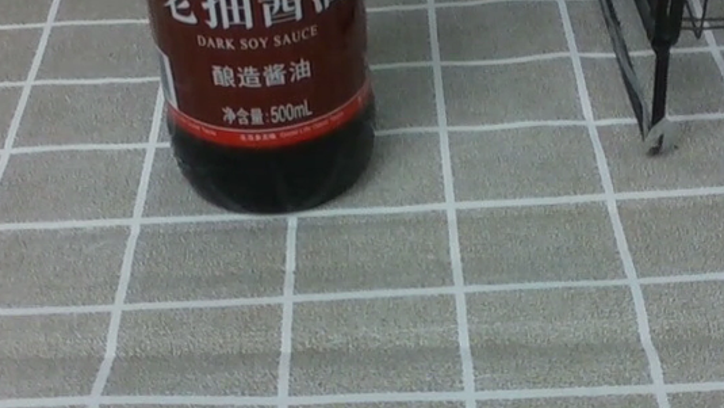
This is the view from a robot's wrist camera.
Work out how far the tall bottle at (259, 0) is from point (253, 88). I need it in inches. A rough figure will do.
Estimated: 1 in.
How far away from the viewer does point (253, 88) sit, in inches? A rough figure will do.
13 in from the camera.
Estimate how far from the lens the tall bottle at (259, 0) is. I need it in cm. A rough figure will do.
32 cm.
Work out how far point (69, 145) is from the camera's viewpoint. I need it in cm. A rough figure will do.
Around 41 cm.
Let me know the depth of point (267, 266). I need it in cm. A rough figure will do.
Its depth is about 35 cm.
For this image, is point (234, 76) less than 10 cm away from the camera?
No.
